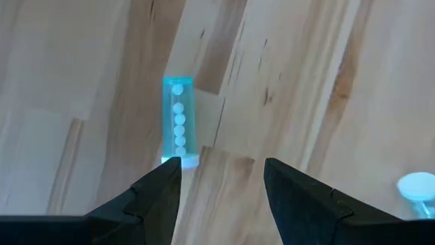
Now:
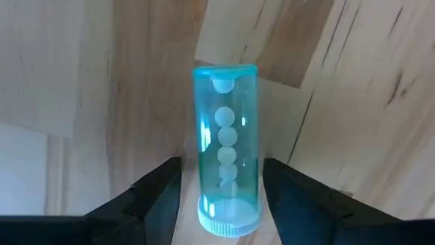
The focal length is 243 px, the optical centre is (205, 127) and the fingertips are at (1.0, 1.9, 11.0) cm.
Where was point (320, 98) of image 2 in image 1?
[229, 101]
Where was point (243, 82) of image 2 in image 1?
[187, 88]
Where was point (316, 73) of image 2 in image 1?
[226, 88]
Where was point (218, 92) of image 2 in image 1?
[174, 94]
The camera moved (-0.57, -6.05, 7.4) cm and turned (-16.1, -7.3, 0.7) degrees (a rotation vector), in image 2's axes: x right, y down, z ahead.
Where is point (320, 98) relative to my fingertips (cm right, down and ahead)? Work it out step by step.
Same point in image 1: (229, 101)
Lens distortion: small
Without the rotation = (229, 101) rotated by (16.1, 7.3, -0.7) degrees = (263, 26)
Disparity in y = 26 - 98 = -72 px
Pixels from centre = 26 - 127 = -101 px
Depth = (focal length · move down - pixels from centre · move ahead) / disparity = (243 · (-6.05) - (-101) · 7.4) / (-72) = (-1470.15 - (-747.4)) / (-72) = -722.75 / (-72) = 10.0 cm
Right of the camera = (x - centre x) · depth / focal length = (320 - 205) · 10.0 / 243 = 4.7 cm
Down from the camera = (y - centre y) · depth / focal length = (98 - 127) · 10.0 / 243 = -1.2 cm
Offset = (right, down, depth) - fingertips = (4.7, -1.2, 10.0) - (1.0, 1.9, 11.0) = (3.7, -3.1, -1.0) cm
Between the fingers? no
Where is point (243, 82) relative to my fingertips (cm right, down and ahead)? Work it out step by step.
Same point in image 1: (187, 88)
Lens distortion: small
Without the rotation = (187, 88) rotated by (16.1, 7.3, -0.7) degrees = (217, 13)
Disparity in y = 13 - 82 = -69 px
Pixels from centre = 13 - 127 = -114 px
Depth = (focal length · move down - pixels from centre · move ahead) / disparity = (243 · (-6.05) - (-114) · 7.4) / (-69) = (-1470.15 - (-843.6)) / (-69) = -626.55 / (-69) = 9.1 cm
Right of the camera = (x - centre x) · depth / focal length = (243 - 205) · 9.1 / 243 = 1.4 cm
Down from the camera = (y - centre y) · depth / focal length = (82 - 127) · 9.1 / 243 = -1.7 cm
Offset = (right, down, depth) - fingertips = (1.4, -1.7, 9.1) - (1.0, 1.9, 11.0) = (0.4, -3.6, -1.9) cm
Between the fingers? no
